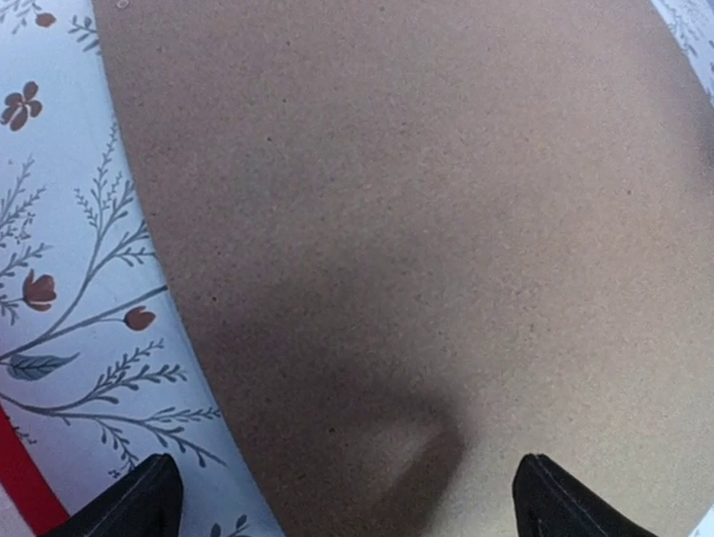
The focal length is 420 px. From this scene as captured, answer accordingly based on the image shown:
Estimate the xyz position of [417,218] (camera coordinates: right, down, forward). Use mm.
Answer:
(18, -14, 121)

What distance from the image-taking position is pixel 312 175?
115 millimetres

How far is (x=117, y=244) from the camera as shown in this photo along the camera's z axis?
10.0 cm

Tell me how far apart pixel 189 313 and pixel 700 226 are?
225mm

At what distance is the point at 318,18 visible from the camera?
0.408 ft

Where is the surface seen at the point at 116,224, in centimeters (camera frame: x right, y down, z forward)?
(-6.5, -1.2, 10.1)

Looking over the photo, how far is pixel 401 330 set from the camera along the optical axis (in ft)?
0.375

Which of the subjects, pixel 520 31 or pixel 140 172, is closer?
pixel 140 172

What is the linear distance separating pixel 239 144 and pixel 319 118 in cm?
2.5

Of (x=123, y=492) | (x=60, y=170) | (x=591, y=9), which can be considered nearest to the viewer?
(x=123, y=492)

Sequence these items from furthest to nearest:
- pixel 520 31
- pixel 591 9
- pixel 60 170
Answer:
pixel 591 9, pixel 520 31, pixel 60 170

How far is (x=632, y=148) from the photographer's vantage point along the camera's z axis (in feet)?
0.509

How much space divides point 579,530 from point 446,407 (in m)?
0.055

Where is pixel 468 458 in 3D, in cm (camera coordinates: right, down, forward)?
(3.3, 5.5, 11.3)

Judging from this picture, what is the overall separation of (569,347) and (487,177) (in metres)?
0.063

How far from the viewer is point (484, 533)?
4.35 inches

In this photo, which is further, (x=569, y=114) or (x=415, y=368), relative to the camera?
(x=569, y=114)

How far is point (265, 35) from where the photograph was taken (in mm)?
118

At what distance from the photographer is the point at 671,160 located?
16.4 centimetres

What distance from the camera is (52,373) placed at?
3.55 inches

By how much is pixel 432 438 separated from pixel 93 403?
0.305 ft

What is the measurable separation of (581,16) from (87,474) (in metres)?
0.271
